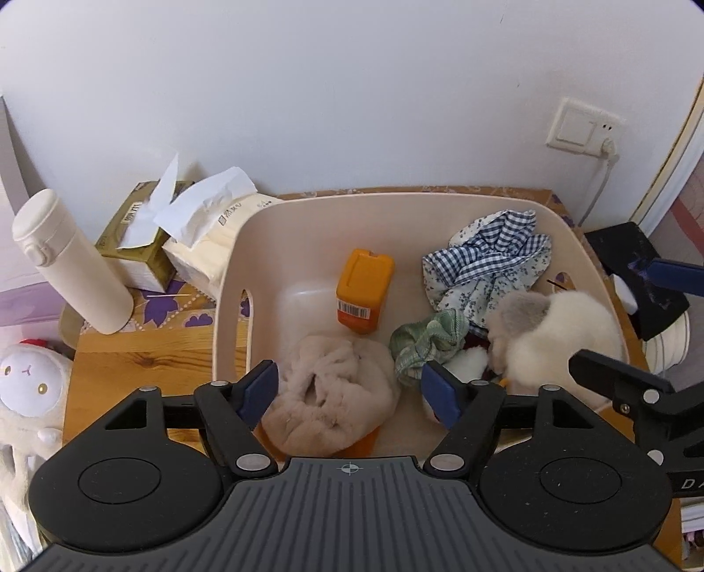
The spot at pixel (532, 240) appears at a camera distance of 0.287 metres.
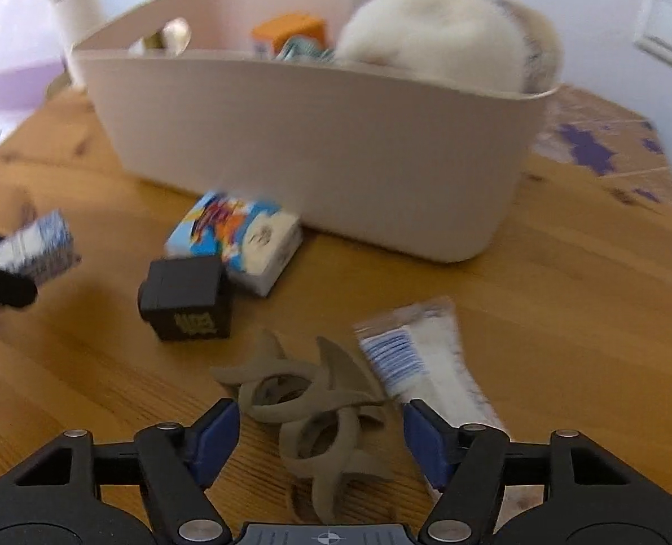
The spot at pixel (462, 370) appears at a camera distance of 0.178 metres.
